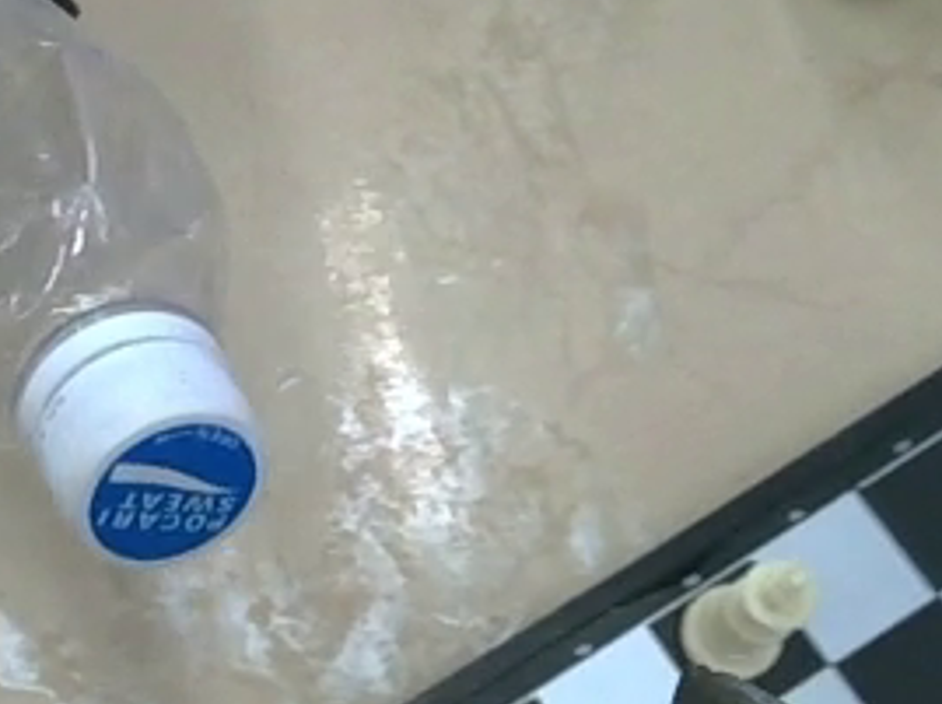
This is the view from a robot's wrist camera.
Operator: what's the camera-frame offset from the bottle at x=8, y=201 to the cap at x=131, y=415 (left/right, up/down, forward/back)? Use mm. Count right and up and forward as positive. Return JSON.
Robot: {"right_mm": 21, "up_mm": -34, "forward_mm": -24}
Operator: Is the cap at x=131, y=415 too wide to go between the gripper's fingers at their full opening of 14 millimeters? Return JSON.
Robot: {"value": true}
